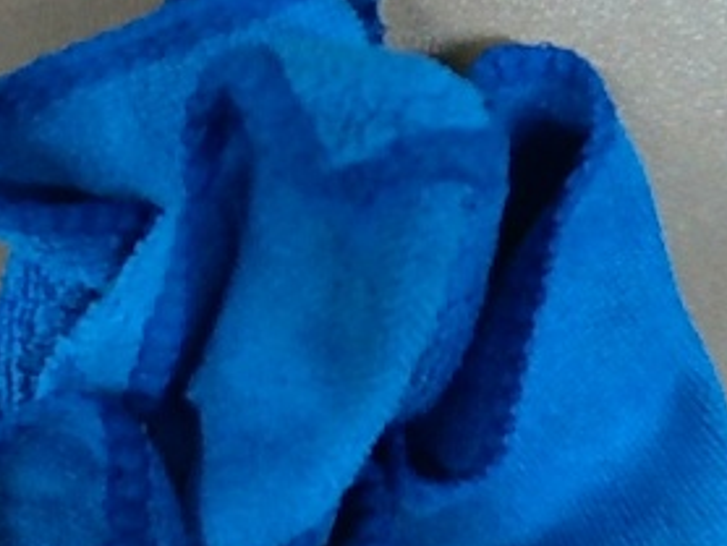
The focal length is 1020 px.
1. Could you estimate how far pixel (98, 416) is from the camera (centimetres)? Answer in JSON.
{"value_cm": 11.5}
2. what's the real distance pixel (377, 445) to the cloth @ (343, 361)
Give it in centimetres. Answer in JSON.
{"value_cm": 1.9}
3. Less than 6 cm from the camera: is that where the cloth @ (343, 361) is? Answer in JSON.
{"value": false}
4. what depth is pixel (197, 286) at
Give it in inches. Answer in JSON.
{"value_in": 4.6}
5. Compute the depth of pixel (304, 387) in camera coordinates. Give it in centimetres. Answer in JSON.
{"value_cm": 11.3}
